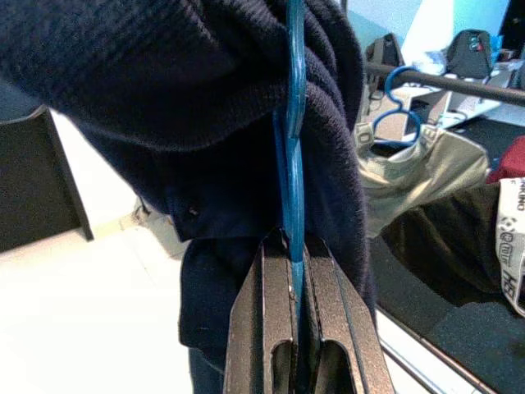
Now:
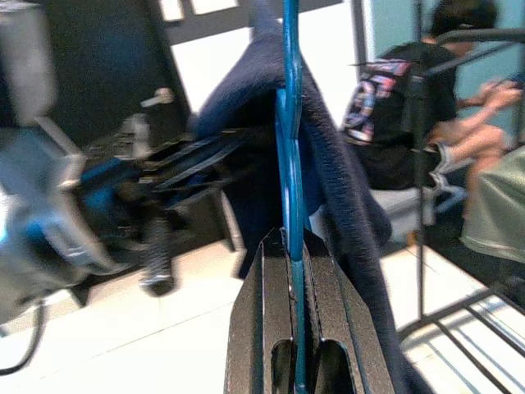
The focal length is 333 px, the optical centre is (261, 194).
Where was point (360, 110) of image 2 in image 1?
hidden
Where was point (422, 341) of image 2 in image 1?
hidden
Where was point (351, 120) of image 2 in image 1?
hidden
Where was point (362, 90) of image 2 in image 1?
hidden
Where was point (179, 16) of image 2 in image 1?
out of view
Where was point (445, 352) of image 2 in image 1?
hidden
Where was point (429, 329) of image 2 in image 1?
hidden
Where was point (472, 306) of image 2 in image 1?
hidden
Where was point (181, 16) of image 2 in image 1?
out of view
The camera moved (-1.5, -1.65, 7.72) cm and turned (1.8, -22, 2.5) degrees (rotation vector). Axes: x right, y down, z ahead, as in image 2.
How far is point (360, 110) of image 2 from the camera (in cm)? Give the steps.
Match in image 1: hidden, so can't triangulate
Depth by eye ≈ 101.6 cm
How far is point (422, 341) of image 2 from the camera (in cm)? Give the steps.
Match in image 1: hidden, so can't triangulate
Depth by eye ≈ 91.7 cm
